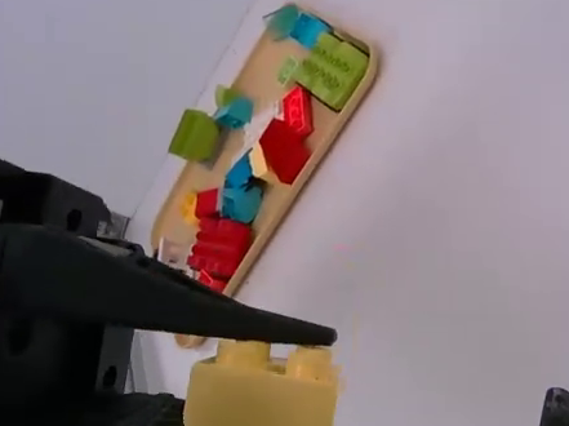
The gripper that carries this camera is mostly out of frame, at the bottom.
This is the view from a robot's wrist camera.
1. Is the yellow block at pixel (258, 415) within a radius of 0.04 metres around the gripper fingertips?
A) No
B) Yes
B
